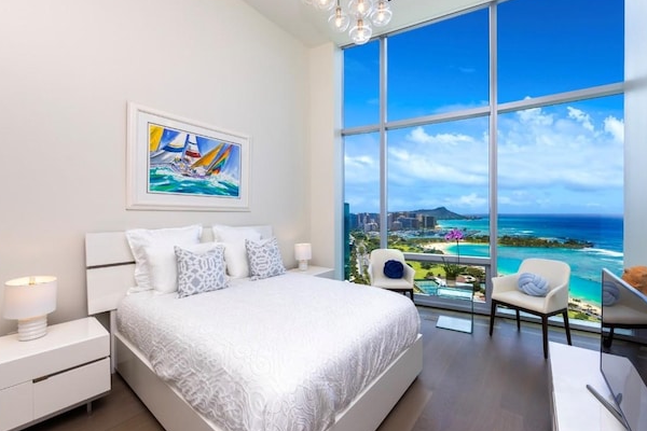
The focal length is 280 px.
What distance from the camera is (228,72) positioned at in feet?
10.6

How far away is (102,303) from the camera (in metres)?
2.21

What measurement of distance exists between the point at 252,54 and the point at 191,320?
319 centimetres

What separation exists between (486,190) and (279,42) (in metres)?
3.34

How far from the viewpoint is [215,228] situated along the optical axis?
118 inches

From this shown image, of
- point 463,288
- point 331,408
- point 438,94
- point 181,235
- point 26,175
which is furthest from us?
point 438,94

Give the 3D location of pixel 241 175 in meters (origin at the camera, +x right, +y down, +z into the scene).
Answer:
(-0.96, -0.47, 3.34)

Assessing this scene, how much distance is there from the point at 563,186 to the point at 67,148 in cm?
467

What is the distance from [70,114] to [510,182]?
14.1 feet

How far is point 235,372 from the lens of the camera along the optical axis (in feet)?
3.87

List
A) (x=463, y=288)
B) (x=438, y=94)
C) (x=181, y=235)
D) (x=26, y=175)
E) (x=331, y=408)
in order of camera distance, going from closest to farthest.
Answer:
1. (x=331, y=408)
2. (x=26, y=175)
3. (x=181, y=235)
4. (x=463, y=288)
5. (x=438, y=94)

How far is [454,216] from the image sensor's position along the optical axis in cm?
368

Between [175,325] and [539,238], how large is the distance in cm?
371

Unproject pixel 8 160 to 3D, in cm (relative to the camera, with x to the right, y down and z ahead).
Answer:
(-209, -37, 192)

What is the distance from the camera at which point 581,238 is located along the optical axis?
3.02 metres

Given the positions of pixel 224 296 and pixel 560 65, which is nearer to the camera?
pixel 224 296

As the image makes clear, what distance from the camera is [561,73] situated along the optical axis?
10.1 ft

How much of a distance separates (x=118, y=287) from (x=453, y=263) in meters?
3.59

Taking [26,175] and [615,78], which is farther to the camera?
[615,78]

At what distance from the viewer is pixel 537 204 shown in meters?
3.22

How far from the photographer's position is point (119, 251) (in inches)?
91.9

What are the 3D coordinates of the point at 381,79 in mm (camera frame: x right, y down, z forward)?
(848, -1990, 4128)

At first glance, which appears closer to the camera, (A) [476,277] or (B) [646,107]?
(B) [646,107]
